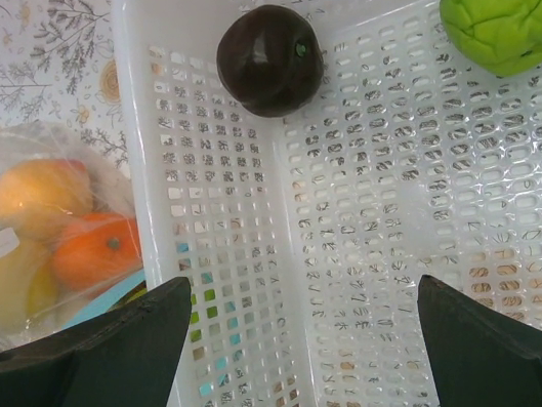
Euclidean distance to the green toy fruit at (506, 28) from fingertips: 14.7 cm
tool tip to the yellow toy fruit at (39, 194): 28.9 cm
